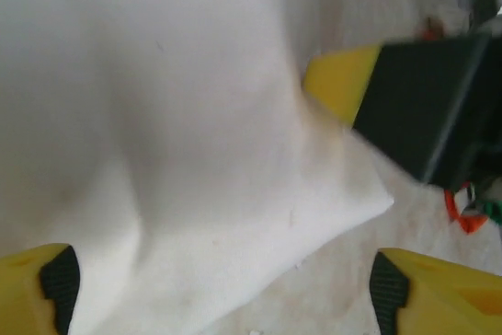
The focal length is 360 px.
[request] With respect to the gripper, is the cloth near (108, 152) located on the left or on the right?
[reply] Left.
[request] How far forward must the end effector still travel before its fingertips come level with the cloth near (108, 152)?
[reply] Approximately 52 mm.
